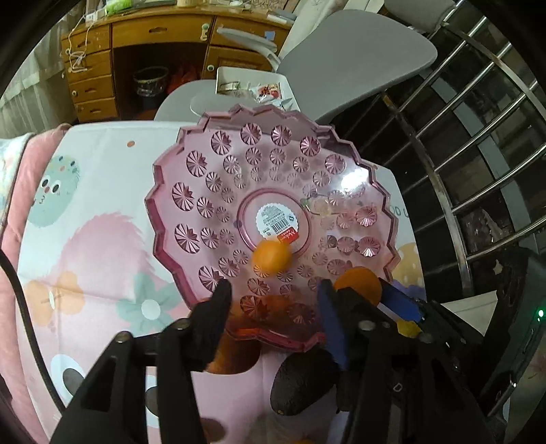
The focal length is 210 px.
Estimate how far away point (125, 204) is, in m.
0.201
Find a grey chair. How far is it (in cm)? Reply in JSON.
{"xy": [345, 58], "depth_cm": 36.7}
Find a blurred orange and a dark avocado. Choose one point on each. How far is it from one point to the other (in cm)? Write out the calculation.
Blurred orange: at (272, 257), depth ≈ 20.5 cm
Dark avocado: at (304, 383), depth ≈ 14.8 cm
Difference across the image ≈ 11.1 cm
Depth difference = 20.5 − 14.8 = 5.7 cm
Total distance = √(difference across the image² + depth difference²) = √(11.1² + 5.7²) = 12.5 cm
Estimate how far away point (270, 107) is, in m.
0.236
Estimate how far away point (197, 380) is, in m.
0.161
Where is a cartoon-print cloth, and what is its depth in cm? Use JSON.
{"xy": [96, 260], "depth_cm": 16.8}
